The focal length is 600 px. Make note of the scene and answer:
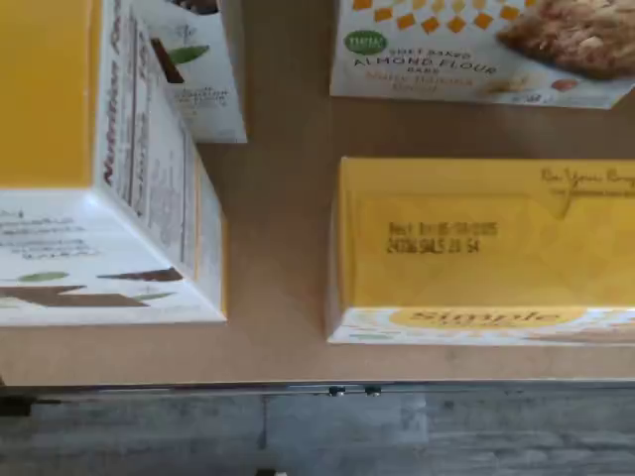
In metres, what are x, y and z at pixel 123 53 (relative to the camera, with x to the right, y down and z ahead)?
(-0.041, -0.040, 0.123)

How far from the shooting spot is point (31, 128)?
4.06 inches

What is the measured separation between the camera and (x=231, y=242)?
0.304m

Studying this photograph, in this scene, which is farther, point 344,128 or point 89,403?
point 89,403

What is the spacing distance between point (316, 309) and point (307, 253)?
0.029m

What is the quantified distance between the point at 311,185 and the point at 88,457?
32.75 inches

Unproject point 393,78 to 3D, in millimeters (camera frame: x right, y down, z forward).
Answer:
(34, -86, 303)

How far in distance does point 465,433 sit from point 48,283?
92.0 cm

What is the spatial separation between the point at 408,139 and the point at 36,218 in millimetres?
233

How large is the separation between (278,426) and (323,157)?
75.2 cm

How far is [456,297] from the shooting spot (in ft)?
0.545

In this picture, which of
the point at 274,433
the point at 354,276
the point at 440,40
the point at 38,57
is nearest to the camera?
the point at 38,57

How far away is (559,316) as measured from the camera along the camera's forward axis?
183mm

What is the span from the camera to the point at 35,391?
30.4 centimetres

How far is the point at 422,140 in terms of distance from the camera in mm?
321

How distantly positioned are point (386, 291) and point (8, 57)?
0.104 meters

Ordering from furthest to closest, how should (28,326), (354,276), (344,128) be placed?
(344,128), (28,326), (354,276)

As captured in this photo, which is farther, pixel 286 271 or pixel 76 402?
pixel 76 402

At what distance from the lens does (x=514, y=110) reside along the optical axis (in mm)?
327

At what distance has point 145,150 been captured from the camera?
13.9 cm

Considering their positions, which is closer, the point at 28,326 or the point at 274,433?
the point at 28,326

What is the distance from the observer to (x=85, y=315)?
0.820 ft

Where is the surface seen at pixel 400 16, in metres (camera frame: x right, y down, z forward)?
(0.031, -0.097, 0.252)
